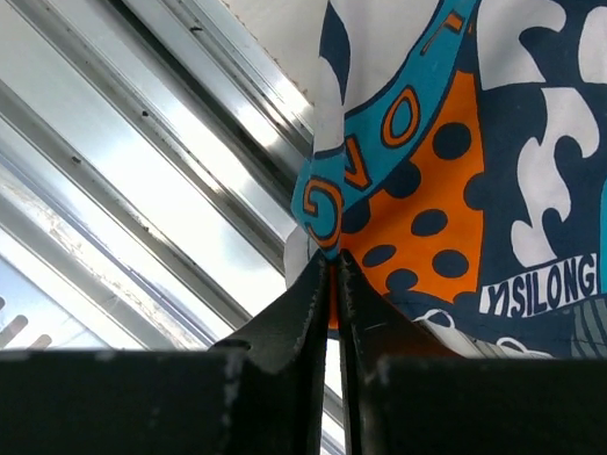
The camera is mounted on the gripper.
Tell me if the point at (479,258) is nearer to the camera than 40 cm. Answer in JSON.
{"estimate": true}
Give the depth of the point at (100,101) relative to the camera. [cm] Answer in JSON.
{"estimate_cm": 17.0}
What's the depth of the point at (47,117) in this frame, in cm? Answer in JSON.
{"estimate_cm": 17.0}
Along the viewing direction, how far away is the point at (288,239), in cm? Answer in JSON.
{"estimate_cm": 17.7}
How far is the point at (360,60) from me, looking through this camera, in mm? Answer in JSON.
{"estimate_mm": 167}
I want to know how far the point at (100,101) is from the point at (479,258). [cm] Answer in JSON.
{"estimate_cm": 15.9}
